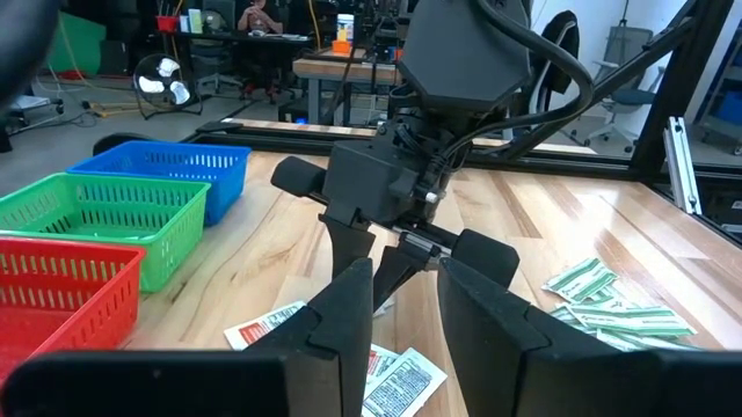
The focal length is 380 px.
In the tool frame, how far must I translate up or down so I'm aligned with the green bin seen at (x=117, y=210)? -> Down 0.07 meters.
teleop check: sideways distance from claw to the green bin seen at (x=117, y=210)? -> Left 0.27 meters.
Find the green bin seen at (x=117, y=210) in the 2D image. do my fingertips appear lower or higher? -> Lower.
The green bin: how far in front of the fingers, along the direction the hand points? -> 0.25 meters.
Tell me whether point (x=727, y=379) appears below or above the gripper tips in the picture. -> Below.
